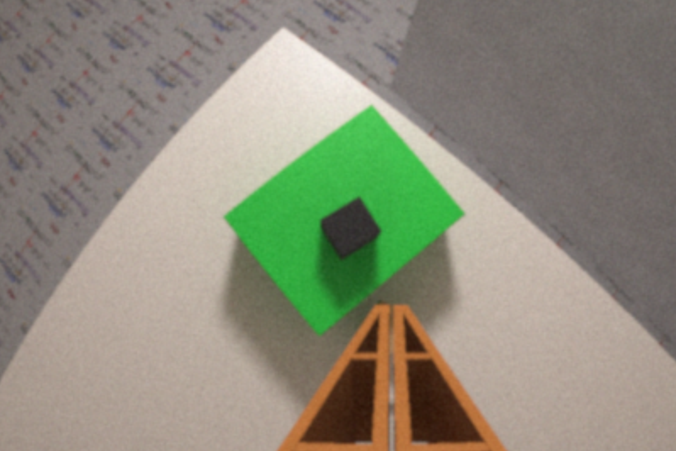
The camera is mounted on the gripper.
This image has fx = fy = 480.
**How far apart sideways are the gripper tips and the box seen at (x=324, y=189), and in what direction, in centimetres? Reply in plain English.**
The TCP must translate sideways to align with the box seen at (x=324, y=189), by 5.3 centimetres left.

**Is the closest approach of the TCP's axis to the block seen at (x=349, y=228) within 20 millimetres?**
no

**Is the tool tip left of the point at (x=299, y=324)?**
no

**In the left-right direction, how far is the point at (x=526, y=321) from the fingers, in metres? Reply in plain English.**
Lining my fingers up with the point at (x=526, y=321) takes a sideways move of 0.132 metres right.

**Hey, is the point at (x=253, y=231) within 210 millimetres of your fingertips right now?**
no

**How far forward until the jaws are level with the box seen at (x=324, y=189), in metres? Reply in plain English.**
Looking down the gripper's axis, the fingertips are behind the box seen at (x=324, y=189) by 0.271 metres.

